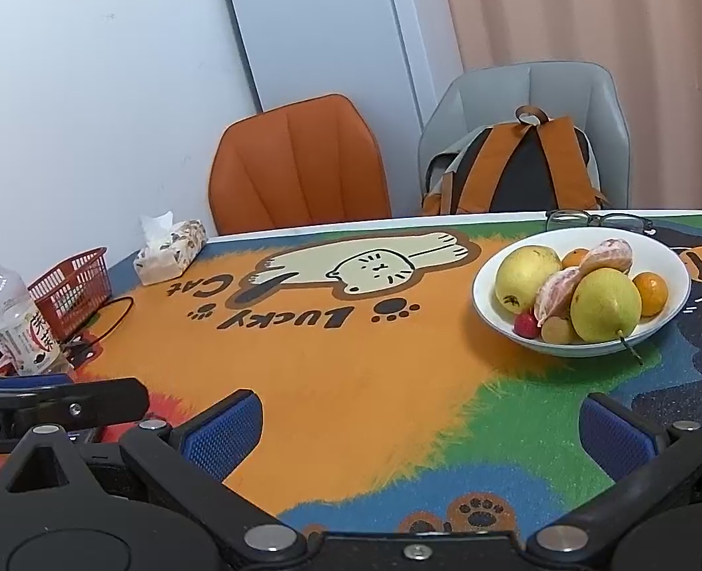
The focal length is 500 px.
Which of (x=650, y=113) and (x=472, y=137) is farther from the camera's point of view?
(x=650, y=113)

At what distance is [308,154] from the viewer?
1312mm

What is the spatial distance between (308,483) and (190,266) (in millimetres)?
581

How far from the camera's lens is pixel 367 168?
49.13 inches

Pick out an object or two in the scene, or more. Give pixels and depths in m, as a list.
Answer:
- small red fruit (525, 326): 0.412 m
- white bowl (674, 262): 0.396 m

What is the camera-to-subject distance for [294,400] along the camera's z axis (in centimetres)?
45.4

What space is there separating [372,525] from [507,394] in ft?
0.501

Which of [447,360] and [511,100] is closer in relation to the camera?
[447,360]

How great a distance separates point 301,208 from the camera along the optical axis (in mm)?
1355

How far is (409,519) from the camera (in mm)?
306

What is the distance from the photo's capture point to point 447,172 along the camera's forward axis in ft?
3.219

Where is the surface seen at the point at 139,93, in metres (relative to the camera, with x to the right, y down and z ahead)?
(-0.531, -0.459, 1.077)

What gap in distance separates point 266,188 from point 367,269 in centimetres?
77.3

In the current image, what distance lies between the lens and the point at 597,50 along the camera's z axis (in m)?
1.341

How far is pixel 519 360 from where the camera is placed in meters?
0.411

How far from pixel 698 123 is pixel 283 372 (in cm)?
157.1

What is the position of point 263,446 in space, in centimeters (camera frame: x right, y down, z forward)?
(-7.8, 13.8, 41.0)

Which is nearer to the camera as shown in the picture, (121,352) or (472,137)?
(121,352)
